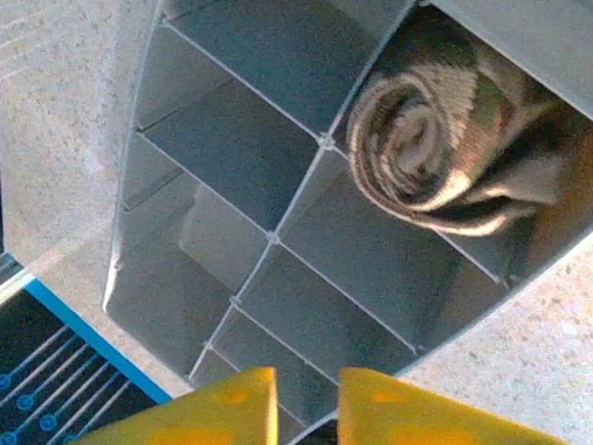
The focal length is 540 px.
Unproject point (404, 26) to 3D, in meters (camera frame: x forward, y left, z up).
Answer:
(0.152, -0.031, 0.057)

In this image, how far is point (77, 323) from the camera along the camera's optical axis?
0.692m

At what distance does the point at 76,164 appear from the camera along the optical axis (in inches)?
17.44

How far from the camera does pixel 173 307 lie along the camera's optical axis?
39.0 centimetres

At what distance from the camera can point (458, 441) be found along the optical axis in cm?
7.2

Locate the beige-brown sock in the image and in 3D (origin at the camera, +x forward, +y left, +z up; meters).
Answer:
(449, 144), at (0.143, -0.041, 0.021)

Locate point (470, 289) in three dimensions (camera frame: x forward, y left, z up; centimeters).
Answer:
(20.6, -6.7, -2.6)

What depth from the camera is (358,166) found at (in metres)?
0.160

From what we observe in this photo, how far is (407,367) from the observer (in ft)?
0.738

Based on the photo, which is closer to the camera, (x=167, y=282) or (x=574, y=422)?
(x=574, y=422)

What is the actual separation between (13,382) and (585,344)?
2.070ft

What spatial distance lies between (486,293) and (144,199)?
18.9 centimetres

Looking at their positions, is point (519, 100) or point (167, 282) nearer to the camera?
point (519, 100)

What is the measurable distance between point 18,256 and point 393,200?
59.6 cm

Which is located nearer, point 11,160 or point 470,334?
point 470,334

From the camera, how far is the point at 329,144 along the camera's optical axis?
0.596 ft

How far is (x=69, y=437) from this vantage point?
64.4cm

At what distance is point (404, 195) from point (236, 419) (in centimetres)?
10.3
